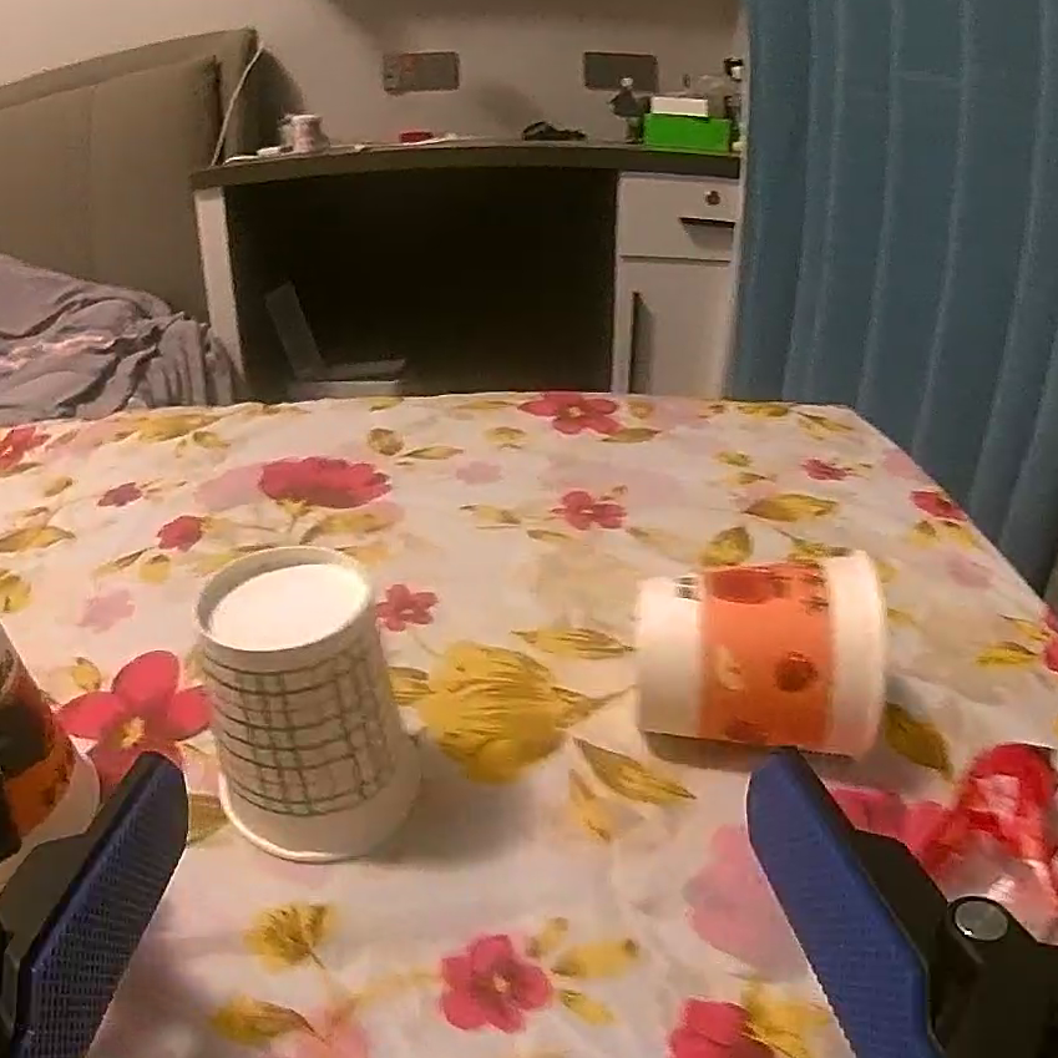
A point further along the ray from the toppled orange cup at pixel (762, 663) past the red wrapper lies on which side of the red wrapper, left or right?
Right.
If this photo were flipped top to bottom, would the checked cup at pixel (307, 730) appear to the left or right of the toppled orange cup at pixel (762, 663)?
Left.
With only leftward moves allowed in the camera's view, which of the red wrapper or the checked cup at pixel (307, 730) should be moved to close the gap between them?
The red wrapper.
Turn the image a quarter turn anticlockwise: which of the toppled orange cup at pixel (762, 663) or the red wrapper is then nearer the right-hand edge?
The red wrapper.
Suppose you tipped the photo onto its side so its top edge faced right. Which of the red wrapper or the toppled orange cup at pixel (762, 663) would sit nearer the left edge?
The red wrapper.
